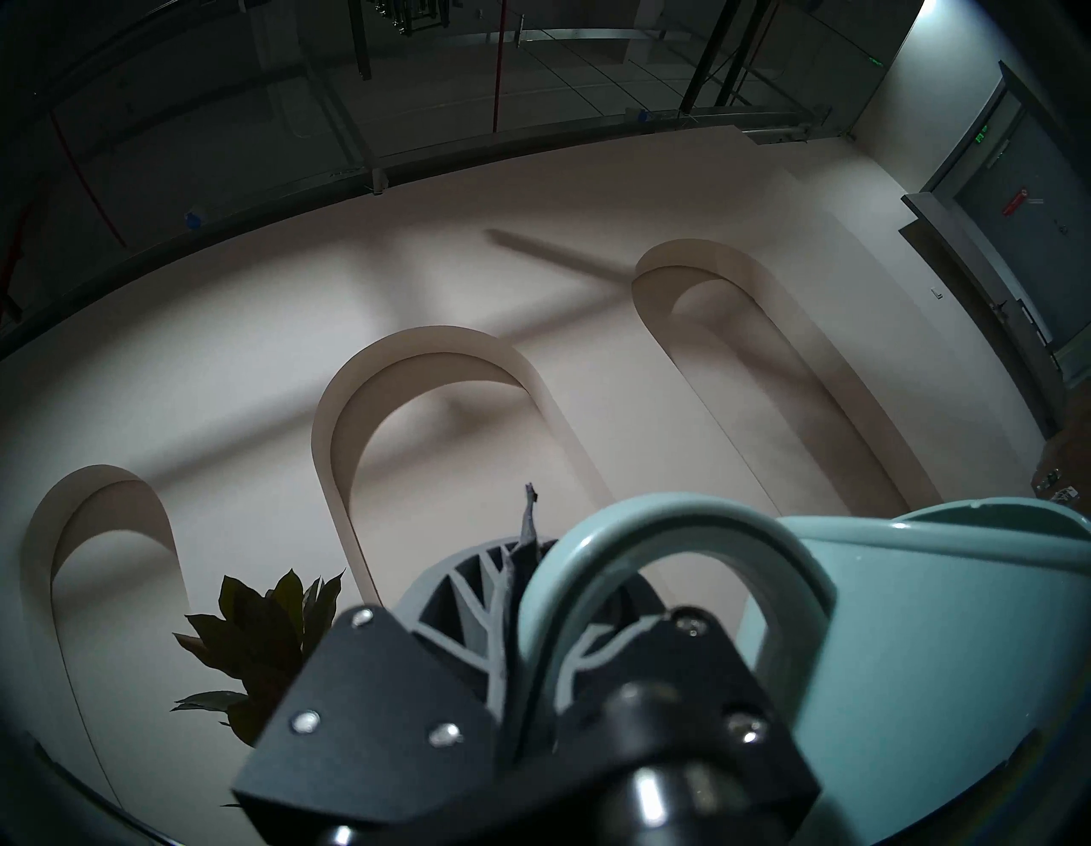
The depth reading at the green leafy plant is 0.771 metres.
